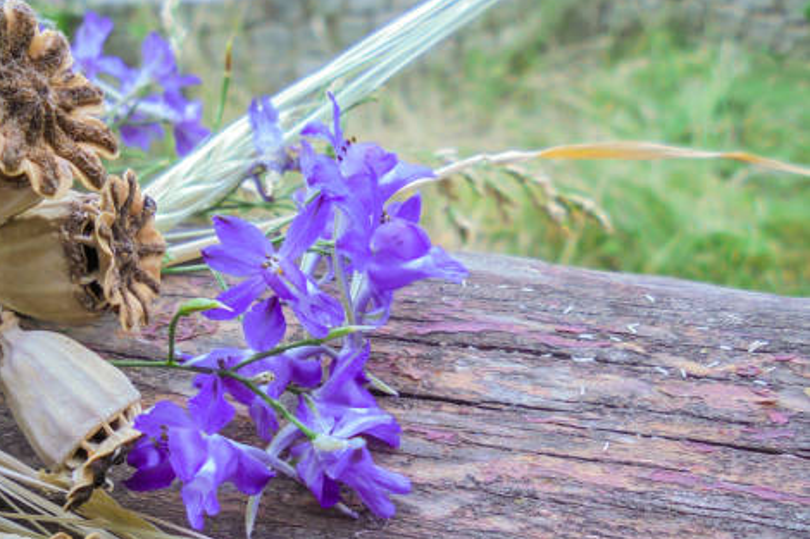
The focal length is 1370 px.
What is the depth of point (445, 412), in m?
0.31
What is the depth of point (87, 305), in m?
0.26
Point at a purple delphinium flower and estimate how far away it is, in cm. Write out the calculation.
Position in the image: (343, 439)
Endpoints: (335, 362), (374, 514)
Apparent size = √((374 - 335)² + (514 - 362)²) = 157 px
Actual size ≈ 3.1 cm
Distance from the camera = focal length × actual size / apparent size = 1370 × 3.1 / 157 = 27.1 cm
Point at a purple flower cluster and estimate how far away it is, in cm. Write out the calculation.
Position in the image: (317, 350)
Endpoints: (200, 526), (380, 147)
Apparent size = √((380 - 200)² + (526 - 147)²) = 420 px
Actual size ≈ 8.5 cm
Distance from the camera = focal length × actual size / apparent size = 1370 × 8.5 / 420 = 27.7 cm
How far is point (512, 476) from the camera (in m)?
0.29
